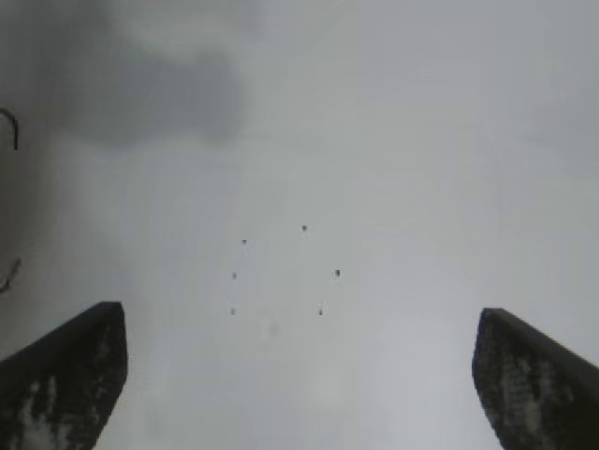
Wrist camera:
(1) Which is the closer of the two, point (308, 324) or point (88, 393)? Reply in plain English.
Solution: Point (88, 393).
(2) Compute the norm of the vector from point (308, 324) to point (513, 351). Give it in cm. Reply in plain English.
Solution: Straight line: 28.0 cm.
(3) Can you tell how far point (372, 115) is from the camera in cm? Reply in plain English.
Solution: Around 40.0 cm.
(4) closer one? point (262, 129) / point (513, 351)
Reply in plain English.
Solution: Closer: point (513, 351)
(5) Compute the depth of point (436, 44) in camera coordinates. Give it in cm. Reply in plain English.
Solution: That's 41.1 cm.
